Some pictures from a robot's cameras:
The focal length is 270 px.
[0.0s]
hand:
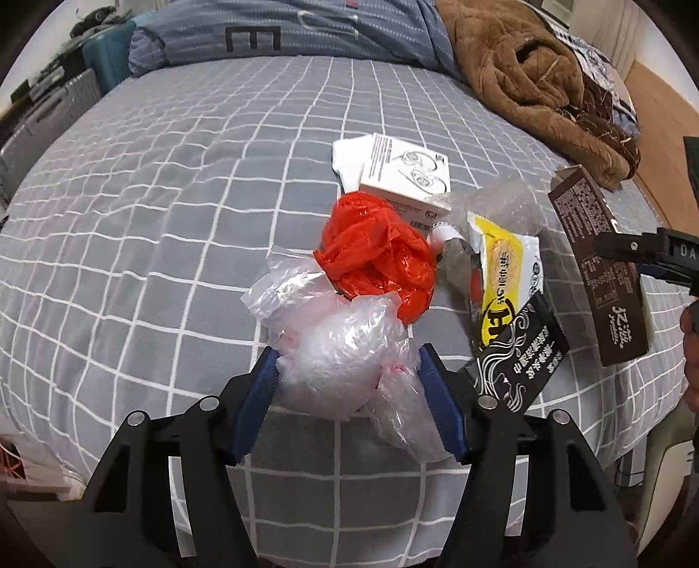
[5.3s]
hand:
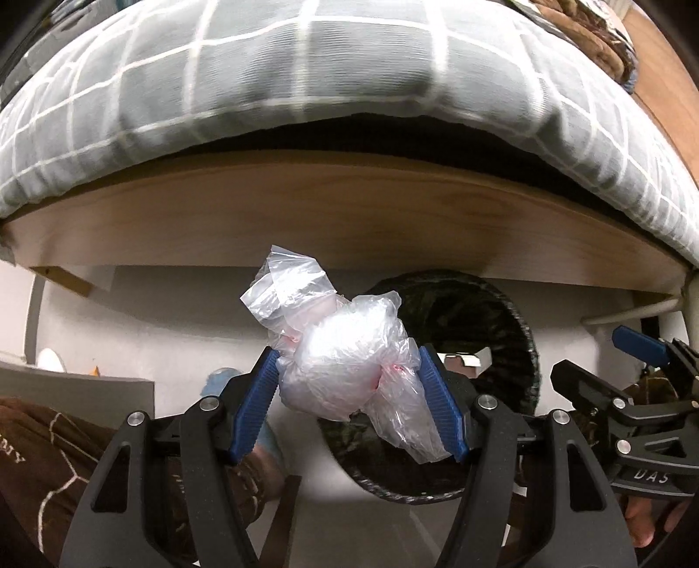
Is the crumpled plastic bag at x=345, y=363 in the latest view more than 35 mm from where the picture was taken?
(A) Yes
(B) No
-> A
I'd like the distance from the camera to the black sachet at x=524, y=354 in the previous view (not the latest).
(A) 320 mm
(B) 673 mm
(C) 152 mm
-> C
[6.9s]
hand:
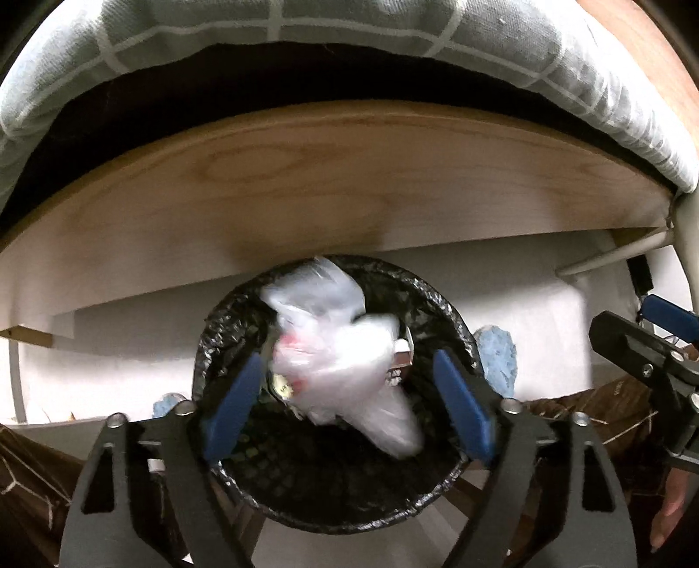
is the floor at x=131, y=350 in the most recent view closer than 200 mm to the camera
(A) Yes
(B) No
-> B
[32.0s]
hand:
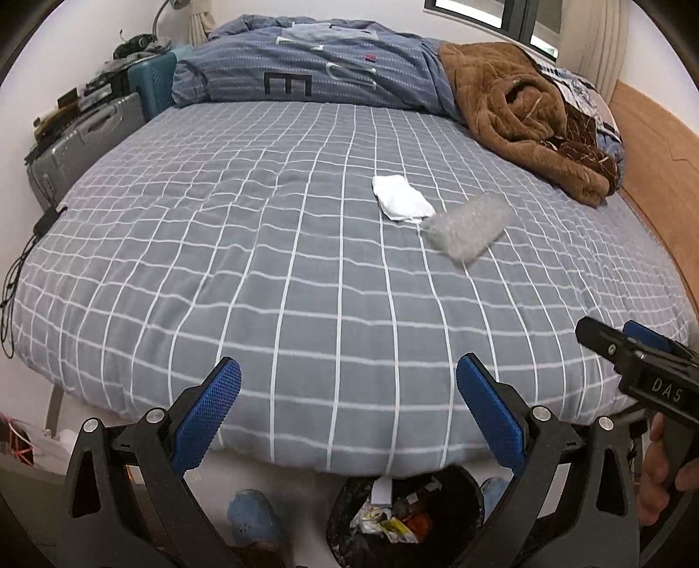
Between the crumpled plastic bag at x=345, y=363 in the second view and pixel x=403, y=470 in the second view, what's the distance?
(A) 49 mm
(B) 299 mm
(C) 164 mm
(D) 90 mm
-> B
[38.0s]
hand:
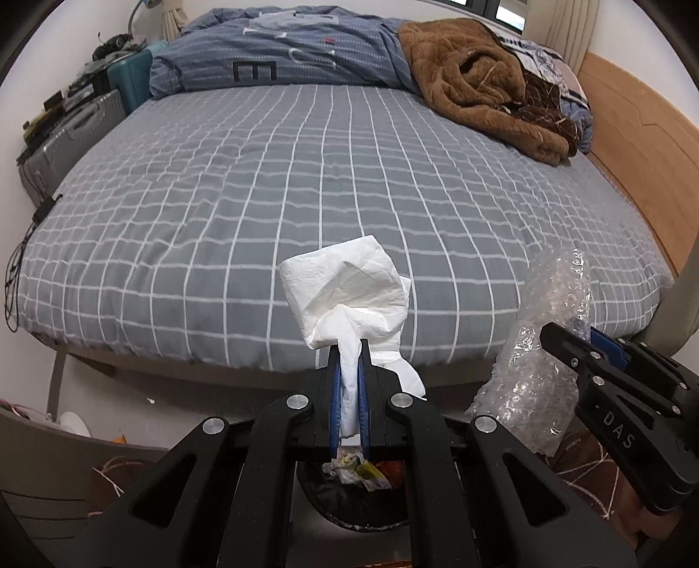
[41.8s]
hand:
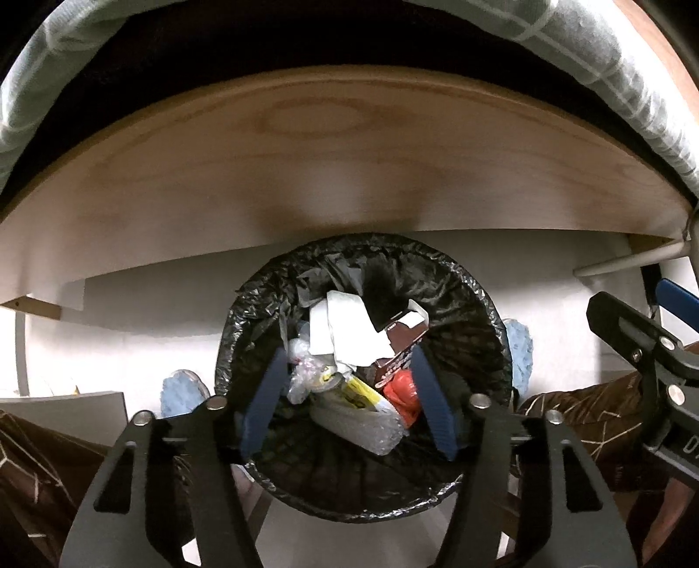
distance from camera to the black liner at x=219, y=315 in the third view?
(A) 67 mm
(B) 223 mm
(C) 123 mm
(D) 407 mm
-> B
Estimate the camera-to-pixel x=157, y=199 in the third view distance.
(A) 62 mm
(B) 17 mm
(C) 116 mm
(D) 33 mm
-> C
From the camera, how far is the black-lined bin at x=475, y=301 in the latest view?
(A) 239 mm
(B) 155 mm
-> A
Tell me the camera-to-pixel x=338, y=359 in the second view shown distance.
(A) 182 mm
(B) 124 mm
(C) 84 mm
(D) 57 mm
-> C
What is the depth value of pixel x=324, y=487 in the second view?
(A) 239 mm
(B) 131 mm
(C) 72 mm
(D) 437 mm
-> D
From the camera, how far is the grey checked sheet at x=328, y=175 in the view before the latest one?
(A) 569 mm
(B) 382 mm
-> B
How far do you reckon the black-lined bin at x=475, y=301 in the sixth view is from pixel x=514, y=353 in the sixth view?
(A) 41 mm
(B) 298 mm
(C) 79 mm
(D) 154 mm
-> B
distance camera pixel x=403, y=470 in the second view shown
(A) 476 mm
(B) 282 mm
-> B
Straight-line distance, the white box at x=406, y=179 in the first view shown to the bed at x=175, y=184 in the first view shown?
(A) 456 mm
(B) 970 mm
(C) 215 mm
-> C
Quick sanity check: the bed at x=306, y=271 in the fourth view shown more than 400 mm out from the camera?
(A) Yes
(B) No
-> B
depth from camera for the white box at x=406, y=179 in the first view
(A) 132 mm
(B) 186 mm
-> B
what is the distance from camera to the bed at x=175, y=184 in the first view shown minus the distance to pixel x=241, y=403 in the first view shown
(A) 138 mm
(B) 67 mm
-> A
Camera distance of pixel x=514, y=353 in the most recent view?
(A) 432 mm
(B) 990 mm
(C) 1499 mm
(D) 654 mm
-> A
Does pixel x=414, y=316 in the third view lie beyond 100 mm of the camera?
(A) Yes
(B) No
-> A
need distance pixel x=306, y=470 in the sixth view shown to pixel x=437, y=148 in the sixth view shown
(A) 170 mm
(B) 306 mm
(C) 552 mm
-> B
